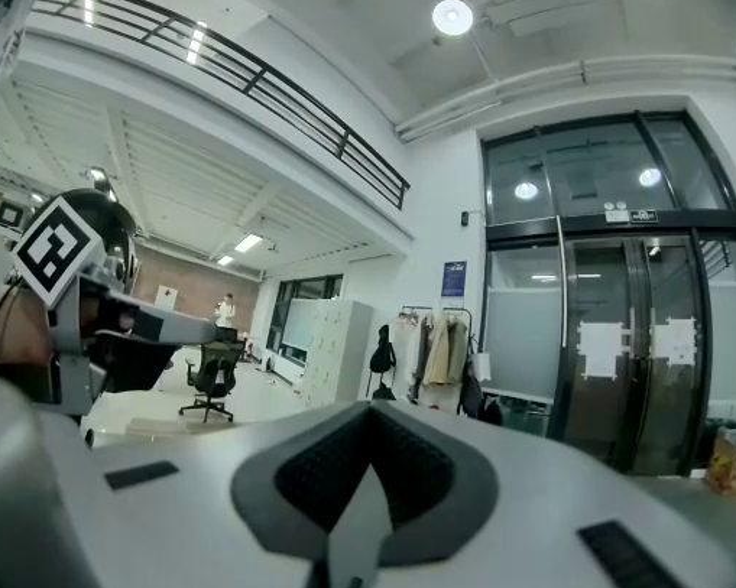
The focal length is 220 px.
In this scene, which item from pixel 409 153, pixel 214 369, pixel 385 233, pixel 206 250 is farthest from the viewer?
pixel 206 250

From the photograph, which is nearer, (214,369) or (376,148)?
(214,369)

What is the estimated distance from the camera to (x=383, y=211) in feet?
8.75

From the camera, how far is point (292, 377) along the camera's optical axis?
4633mm

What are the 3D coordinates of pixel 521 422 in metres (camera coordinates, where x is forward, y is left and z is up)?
(1.961, -1.743, -1.472)

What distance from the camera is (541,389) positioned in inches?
75.19

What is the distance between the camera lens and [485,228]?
106.80 inches

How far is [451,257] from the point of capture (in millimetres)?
2724

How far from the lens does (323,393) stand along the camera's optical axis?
9.838 feet

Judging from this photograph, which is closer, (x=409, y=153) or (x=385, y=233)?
(x=385, y=233)

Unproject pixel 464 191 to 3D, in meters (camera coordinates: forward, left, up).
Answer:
(2.831, -1.406, 1.493)

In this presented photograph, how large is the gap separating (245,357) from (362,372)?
452.5cm

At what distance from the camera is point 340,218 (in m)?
2.50

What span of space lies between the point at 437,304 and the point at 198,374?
2.98m

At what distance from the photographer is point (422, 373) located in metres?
2.21

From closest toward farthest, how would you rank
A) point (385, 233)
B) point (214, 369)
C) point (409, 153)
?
1. point (214, 369)
2. point (385, 233)
3. point (409, 153)

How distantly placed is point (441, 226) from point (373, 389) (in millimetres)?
2522

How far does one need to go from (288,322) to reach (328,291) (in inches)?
70.98

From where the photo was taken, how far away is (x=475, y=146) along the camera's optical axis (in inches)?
112.99

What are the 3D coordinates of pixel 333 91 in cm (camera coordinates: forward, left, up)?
(259.2, 53.7, 310.5)

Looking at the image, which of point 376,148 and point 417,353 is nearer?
point 417,353

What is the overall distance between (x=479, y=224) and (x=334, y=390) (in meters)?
2.96

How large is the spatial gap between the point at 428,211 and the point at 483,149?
1634mm
